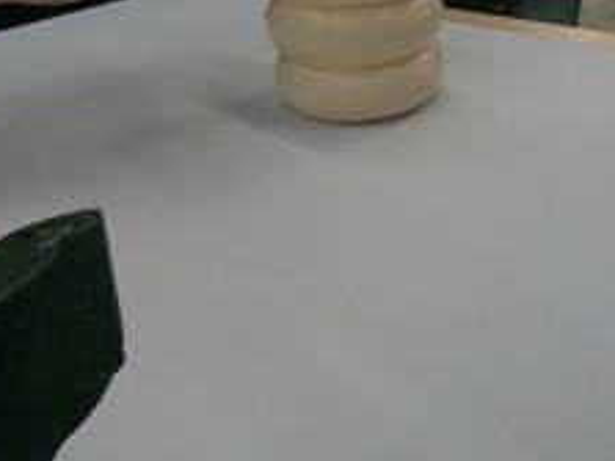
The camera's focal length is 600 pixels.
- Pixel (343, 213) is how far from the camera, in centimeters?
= 26.9
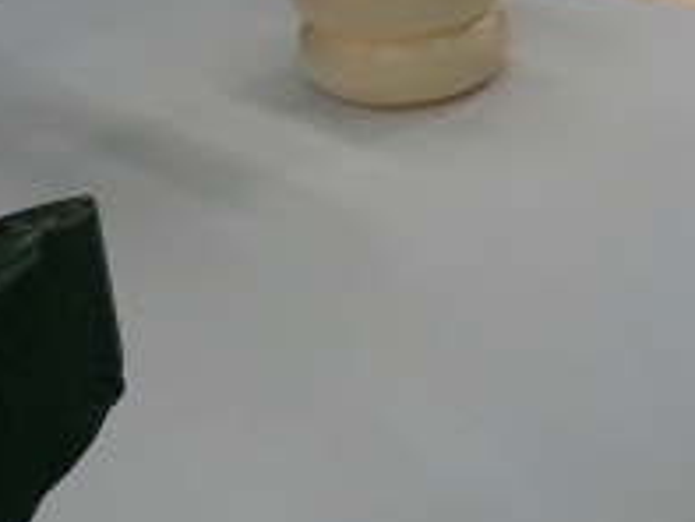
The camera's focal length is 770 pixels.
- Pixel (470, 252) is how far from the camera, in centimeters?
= 25.3
